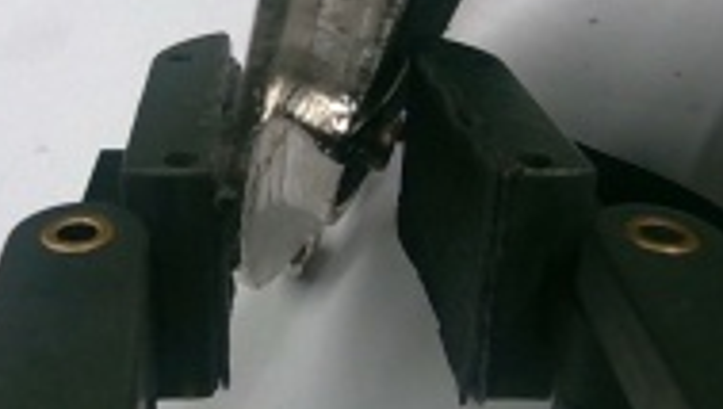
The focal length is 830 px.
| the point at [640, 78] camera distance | 0.182 meters. |
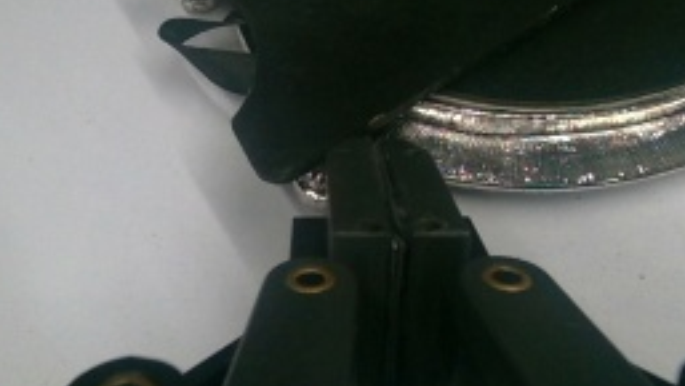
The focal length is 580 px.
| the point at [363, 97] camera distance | 0.096 meters. |
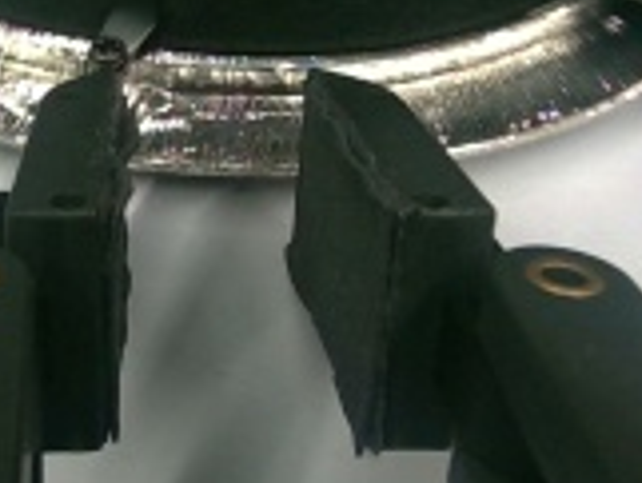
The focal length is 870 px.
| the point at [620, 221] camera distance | 0.118 meters. |
